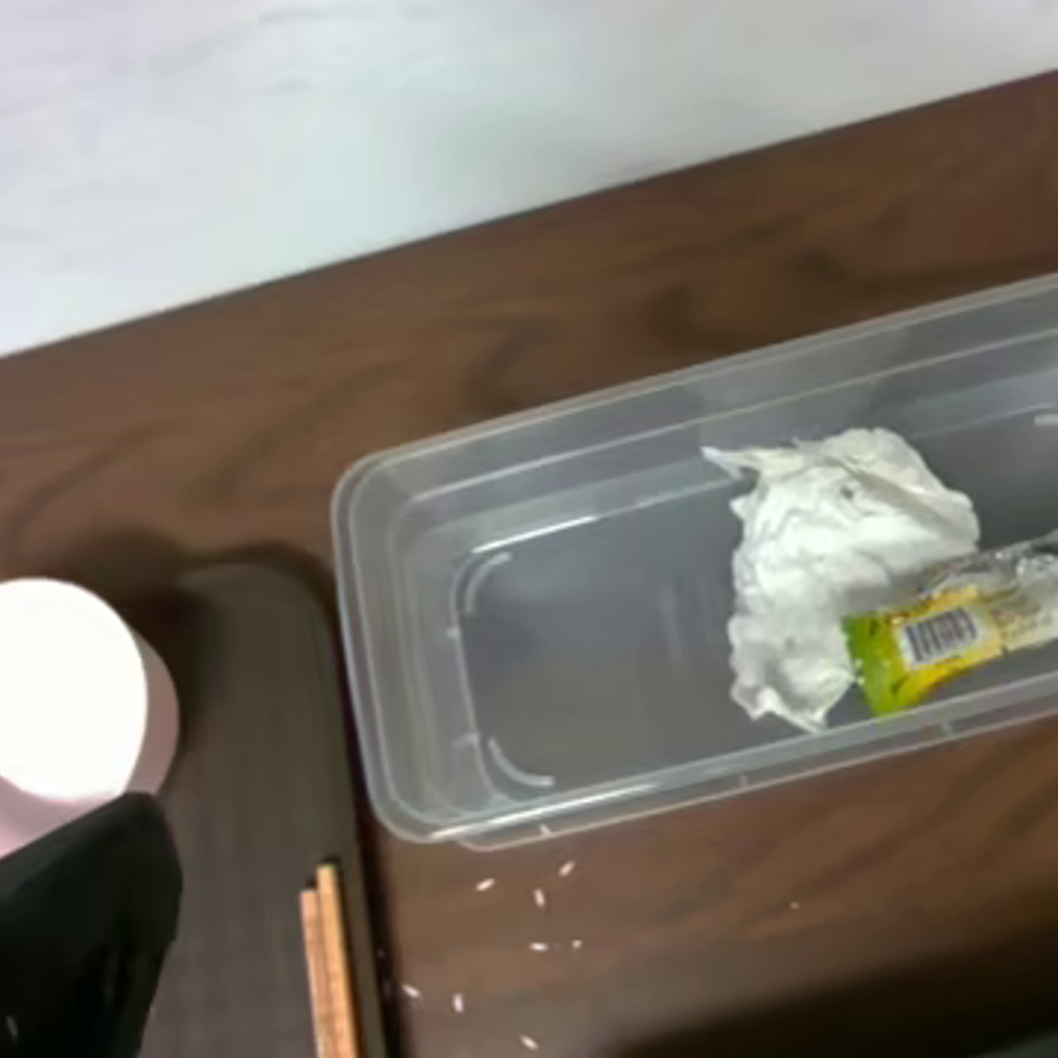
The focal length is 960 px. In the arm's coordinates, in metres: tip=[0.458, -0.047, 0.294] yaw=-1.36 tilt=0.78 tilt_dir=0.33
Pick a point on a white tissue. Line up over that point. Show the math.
White tissue: pixel (853, 518)
Spot straight below the gripper: (717, 874)
Error right in the picture ≈ 0.058 m
Error up in the picture ≈ 0.134 m
Picture right, in the arm's axes = (cos(yaw), sin(yaw)) = (cos(-1.36), sin(-1.36)) = (0.209, -0.978)
Picture up, in the arm's axes = (-sin(yaw), cos(yaw)) = (0.978, 0.209)
Move = error right · picture right + error up · picture up = 0.058 · (0.209, -0.978) + 0.134 · (0.978, 0.209) = (0.143, -0.029) m
Target = tip + move = (0.458, -0.047) + (0.143, -0.029) = (0.601, -0.076) m
Length of the move = √(0.143² + (-0.029)²) = 0.146 m
Lined up before the move (within 0.02 m)? 0.146 ≥ 0.02, so no
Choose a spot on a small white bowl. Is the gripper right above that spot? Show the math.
Small white bowl: pixel (24, 709)
Spot straight below the gripper: (717, 874)
Error right in the picture ≈ -0.297 m
Error up in the picture ≈ 0.063 m
Picture right, in the arm's axes = (cos(yaw), sin(yaw)) = (cos(-1.36), sin(-1.36)) = (0.209, -0.978)
Picture up, in the arm's axes = (-sin(yaw), cos(yaw)) = (0.978, 0.209)
Move = error right · picture right + error up · picture up = -0.297 · (0.209, -0.978) + 0.063 · (0.978, 0.209) = (0.000, 0.304) m
Target = tip + move = (0.458, -0.047) + (0.000, 0.304) = (0.458, 0.257) m
Length of the move = √(0.000² + 0.304²) = 0.304 m
Lined up (within 0.02 m)? 0.304 ≥ 0.02, so no
